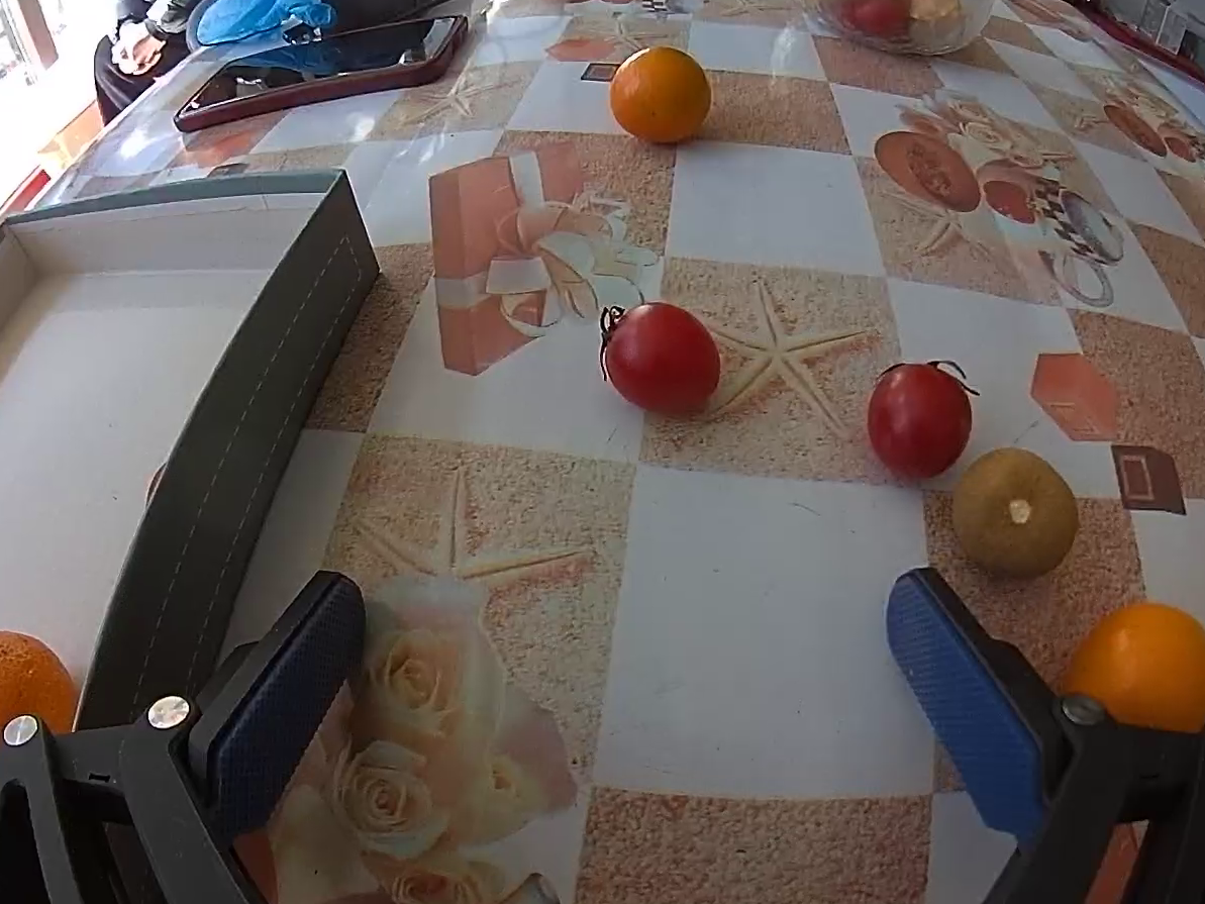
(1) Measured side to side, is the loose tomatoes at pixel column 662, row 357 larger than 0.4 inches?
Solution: yes
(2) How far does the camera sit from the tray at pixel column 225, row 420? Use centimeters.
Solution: I'd estimate 10.6 centimeters.
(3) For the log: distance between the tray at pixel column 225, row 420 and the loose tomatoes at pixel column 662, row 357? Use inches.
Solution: My estimate is 3.5 inches.
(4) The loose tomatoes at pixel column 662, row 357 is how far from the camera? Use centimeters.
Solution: Close to 12.4 centimeters.
